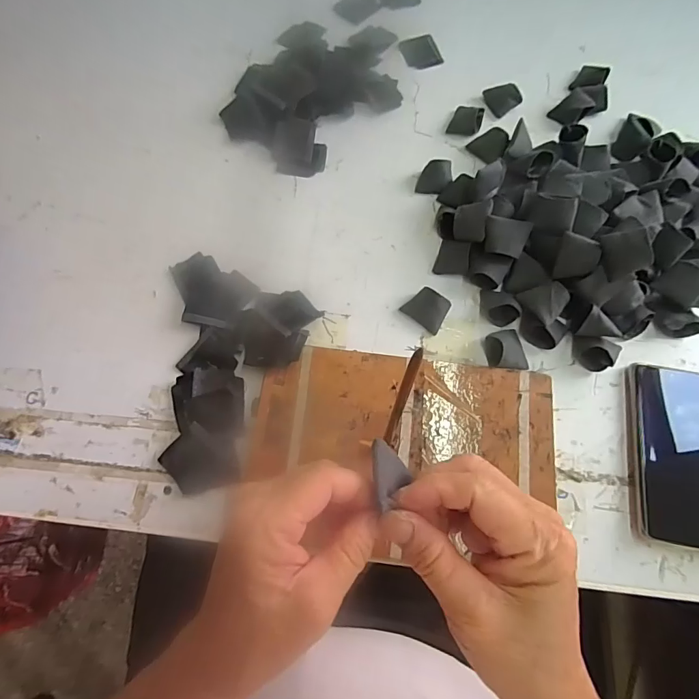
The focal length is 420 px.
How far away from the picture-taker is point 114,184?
1.644 feet

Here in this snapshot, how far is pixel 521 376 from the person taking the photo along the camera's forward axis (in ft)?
1.320

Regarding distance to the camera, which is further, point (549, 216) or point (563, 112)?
point (563, 112)

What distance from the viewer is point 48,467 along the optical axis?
384 millimetres

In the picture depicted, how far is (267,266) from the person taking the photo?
0.453 metres

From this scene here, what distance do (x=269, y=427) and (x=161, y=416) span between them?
0.352 ft

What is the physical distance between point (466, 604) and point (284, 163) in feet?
1.572

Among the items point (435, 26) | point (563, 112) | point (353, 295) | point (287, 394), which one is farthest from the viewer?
point (435, 26)

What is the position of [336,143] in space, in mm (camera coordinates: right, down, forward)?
(-16, -252, 513)

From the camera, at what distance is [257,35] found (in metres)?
0.594

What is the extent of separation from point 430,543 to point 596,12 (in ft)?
2.479

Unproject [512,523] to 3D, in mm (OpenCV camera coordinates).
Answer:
(68, 72, 174)

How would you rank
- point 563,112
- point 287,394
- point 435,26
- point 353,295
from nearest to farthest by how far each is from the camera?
1. point 287,394
2. point 353,295
3. point 563,112
4. point 435,26

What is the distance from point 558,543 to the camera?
170mm

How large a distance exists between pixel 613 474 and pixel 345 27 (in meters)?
0.650

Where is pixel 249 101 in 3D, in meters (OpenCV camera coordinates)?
(-0.123, -0.304, 0.514)

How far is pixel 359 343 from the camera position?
42.6 centimetres

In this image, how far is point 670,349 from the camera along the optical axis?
425mm

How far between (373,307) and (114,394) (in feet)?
0.885

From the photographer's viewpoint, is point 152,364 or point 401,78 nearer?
point 152,364

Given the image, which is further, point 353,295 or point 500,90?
point 500,90

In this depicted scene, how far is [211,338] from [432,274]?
24.1 cm

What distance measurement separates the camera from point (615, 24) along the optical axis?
0.582 meters
